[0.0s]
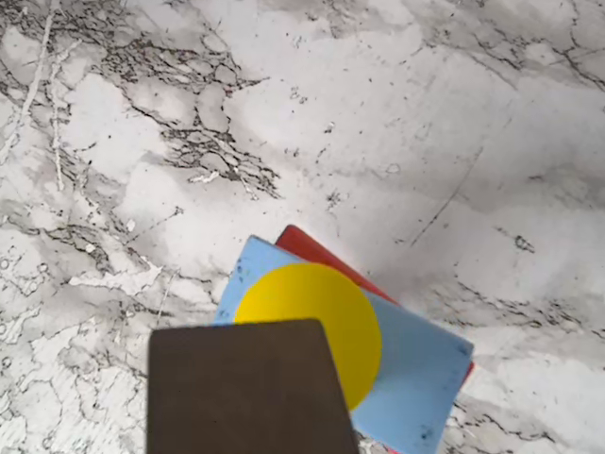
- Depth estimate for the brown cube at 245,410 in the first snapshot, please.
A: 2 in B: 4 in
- B: 4 in
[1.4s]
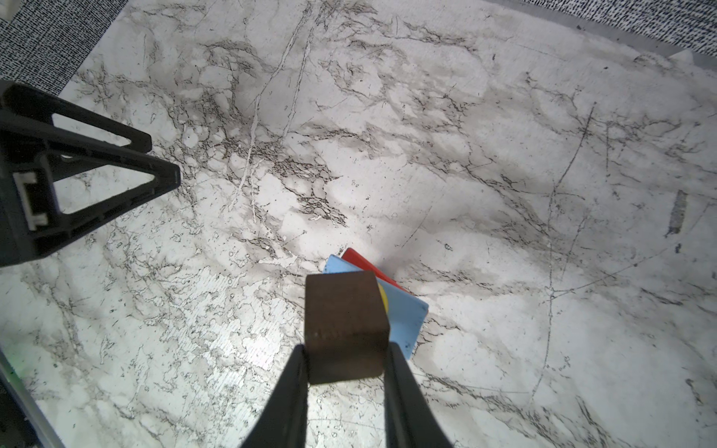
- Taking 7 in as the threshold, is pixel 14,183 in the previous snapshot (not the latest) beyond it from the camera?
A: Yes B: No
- A: Yes
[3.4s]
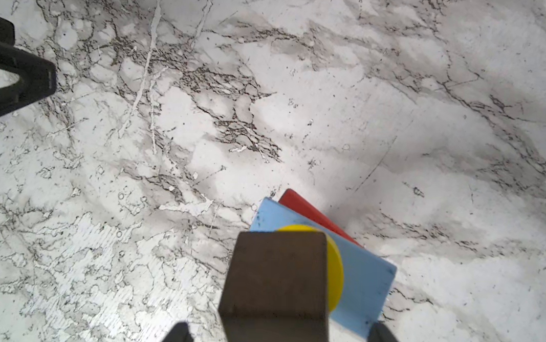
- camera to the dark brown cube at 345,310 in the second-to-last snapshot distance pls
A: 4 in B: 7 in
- A: 4 in
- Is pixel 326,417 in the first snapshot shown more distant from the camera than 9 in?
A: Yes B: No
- B: No
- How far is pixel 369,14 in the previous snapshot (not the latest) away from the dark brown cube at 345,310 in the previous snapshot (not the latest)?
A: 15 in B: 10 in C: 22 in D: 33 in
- A: 15 in
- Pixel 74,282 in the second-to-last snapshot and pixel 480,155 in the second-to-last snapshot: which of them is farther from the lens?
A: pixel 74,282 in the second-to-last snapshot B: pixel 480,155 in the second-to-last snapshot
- A: pixel 74,282 in the second-to-last snapshot
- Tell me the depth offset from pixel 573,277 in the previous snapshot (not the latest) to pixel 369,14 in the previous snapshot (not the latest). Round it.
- 4 in
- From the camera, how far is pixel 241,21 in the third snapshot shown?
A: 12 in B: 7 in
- A: 12 in
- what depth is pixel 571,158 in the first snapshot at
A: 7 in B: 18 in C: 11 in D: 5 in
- C: 11 in
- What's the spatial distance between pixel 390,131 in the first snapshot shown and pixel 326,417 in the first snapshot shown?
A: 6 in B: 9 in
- B: 9 in
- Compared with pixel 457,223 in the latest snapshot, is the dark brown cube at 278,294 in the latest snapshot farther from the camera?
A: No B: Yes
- A: No
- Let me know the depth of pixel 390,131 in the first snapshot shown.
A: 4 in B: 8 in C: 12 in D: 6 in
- C: 12 in
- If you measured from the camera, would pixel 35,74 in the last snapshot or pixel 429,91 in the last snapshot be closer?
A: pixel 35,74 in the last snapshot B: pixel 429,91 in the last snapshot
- A: pixel 35,74 in the last snapshot
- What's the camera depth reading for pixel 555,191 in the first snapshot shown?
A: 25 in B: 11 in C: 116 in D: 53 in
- B: 11 in
